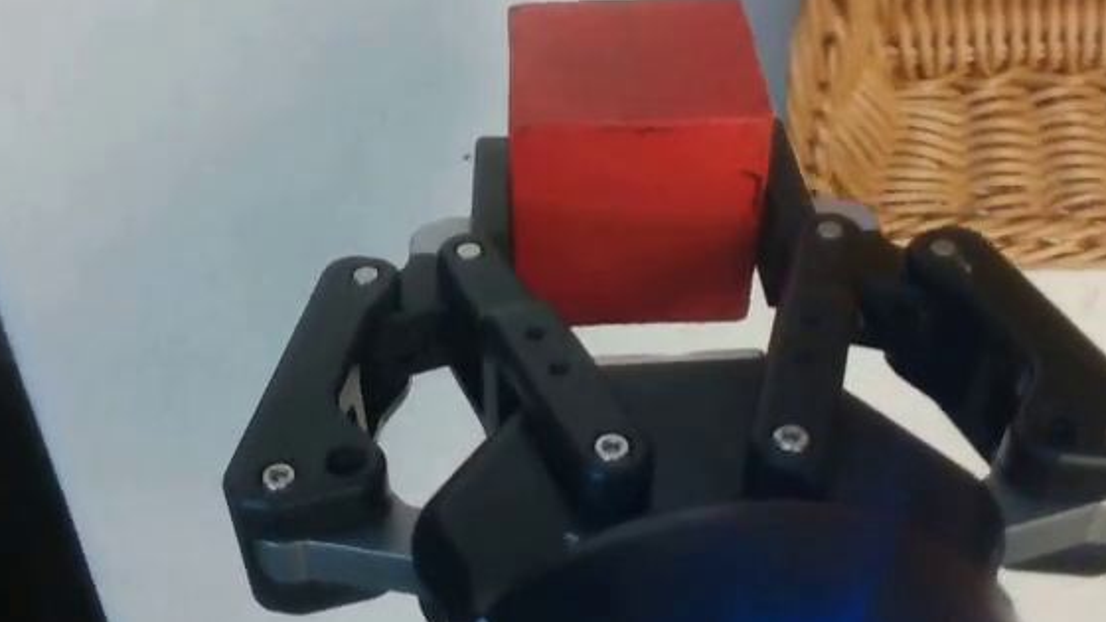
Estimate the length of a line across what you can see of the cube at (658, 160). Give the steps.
Actual size ≈ 4.1 cm
Endpoints: (508, 160), (771, 160)
Size in the image = 771 − 508 = 263 px
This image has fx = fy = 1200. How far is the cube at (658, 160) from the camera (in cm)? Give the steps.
Depth = focal length × actual size ÷ size in the image = 1200 × 4.1 ÷ 263 = 18.7 cm
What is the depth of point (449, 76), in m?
0.389
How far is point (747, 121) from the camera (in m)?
0.186
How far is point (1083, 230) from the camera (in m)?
0.342
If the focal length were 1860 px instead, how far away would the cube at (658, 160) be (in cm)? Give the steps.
Depth = focal length × actual size ÷ size in the image = 1860 × 4.1 ÷ 263 = 29.0 cm
